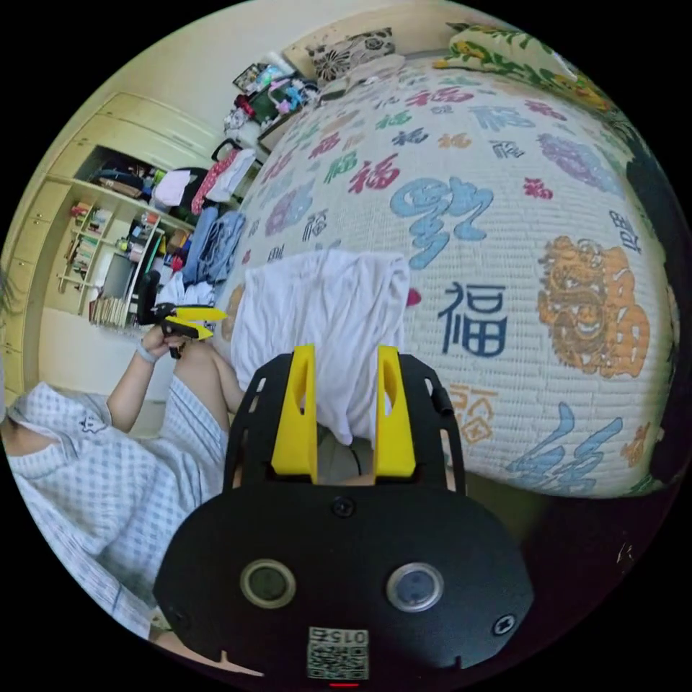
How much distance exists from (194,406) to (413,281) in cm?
64.1

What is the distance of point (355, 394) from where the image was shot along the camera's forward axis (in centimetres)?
29.0

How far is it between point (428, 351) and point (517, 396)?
0.12 m

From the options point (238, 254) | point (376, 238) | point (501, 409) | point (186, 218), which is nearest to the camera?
point (501, 409)

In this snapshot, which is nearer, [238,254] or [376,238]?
[376,238]

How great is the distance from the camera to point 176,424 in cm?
42.1

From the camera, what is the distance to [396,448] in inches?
2.54

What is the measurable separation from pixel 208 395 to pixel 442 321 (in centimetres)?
64.8

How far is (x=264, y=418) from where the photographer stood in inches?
2.90

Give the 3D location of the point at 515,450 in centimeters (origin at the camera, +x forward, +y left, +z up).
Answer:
(16.8, -19.5, -11.5)

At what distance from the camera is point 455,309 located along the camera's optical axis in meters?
0.23

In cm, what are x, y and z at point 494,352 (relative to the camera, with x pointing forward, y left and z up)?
(19.8, -17.1, -0.2)

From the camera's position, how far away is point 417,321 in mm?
261

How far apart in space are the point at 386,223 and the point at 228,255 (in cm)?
63.6

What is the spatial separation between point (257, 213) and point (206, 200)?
1.10 meters

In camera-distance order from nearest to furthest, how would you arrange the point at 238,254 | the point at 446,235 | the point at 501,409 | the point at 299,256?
the point at 501,409 → the point at 446,235 → the point at 299,256 → the point at 238,254

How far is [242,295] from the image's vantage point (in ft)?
1.77

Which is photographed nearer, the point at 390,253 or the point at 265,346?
the point at 390,253

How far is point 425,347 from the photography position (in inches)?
9.77

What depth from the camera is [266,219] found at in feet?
1.86

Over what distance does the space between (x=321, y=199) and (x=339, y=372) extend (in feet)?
1.41

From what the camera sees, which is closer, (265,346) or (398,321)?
(398,321)

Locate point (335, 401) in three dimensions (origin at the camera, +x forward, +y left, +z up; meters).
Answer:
(0.307, 0.019, -0.077)
